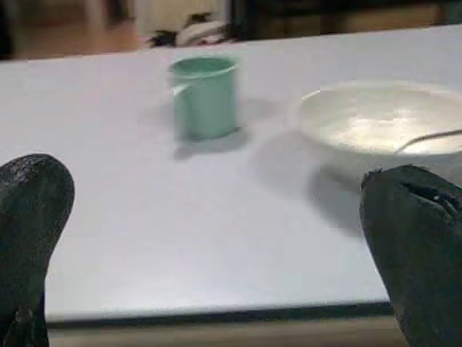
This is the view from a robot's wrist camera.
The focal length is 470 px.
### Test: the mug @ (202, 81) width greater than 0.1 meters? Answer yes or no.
No.

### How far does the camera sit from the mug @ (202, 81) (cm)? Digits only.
47.2

